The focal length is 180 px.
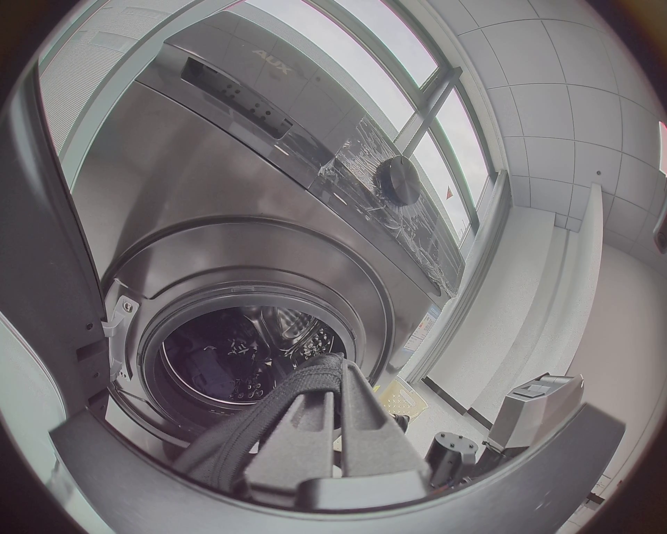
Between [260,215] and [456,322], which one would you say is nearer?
[260,215]

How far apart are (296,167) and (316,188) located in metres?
0.027

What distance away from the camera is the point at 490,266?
76.06 inches

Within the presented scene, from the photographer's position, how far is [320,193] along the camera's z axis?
0.549ft

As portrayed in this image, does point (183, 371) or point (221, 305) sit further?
point (183, 371)

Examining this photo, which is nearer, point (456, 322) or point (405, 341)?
point (405, 341)

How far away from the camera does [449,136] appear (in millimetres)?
1248

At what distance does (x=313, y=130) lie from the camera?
0.138m

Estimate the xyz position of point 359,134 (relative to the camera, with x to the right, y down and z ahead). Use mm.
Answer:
(28, -139, 163)

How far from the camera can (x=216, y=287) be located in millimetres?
159

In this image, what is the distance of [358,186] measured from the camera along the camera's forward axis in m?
0.177

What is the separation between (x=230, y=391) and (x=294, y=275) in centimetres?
34.4

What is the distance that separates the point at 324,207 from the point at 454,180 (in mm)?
1931

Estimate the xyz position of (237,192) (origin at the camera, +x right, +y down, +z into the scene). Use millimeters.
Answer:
(-82, -64, 138)

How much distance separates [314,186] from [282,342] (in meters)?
0.546

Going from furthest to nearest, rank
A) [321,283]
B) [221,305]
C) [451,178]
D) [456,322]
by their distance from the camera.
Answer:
[456,322] → [451,178] → [321,283] → [221,305]

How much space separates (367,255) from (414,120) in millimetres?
1425

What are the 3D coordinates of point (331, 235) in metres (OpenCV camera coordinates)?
(-0.001, -0.033, 0.190)

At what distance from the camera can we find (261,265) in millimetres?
177

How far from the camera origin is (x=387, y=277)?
24.3 cm

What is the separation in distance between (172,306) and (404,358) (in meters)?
0.415

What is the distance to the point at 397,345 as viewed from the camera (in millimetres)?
320

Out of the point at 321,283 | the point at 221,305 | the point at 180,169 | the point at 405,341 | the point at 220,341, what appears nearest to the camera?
the point at 180,169
